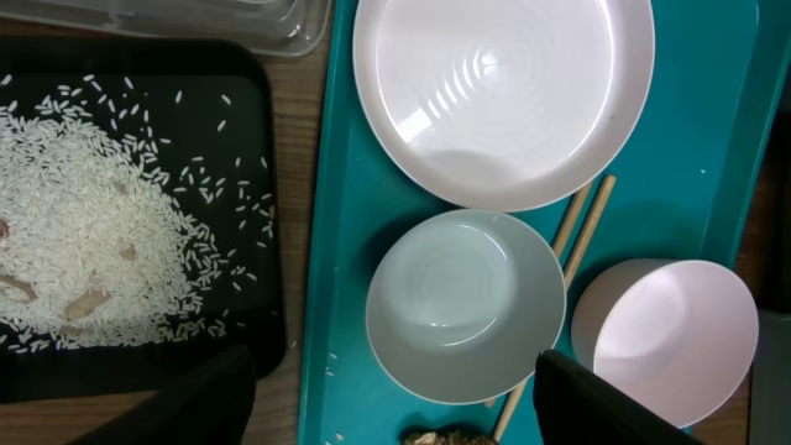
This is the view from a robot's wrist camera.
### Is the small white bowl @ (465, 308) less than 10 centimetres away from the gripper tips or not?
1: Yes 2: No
2: No

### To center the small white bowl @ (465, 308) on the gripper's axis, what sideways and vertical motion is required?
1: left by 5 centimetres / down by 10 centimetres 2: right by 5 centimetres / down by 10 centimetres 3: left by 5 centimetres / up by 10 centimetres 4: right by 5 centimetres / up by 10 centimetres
2: right by 5 centimetres / down by 10 centimetres

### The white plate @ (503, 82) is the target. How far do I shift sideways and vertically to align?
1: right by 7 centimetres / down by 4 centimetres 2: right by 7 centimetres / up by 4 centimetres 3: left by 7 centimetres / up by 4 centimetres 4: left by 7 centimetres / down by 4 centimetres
2: right by 7 centimetres / up by 4 centimetres

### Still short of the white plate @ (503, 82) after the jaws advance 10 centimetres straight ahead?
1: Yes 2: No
1: Yes

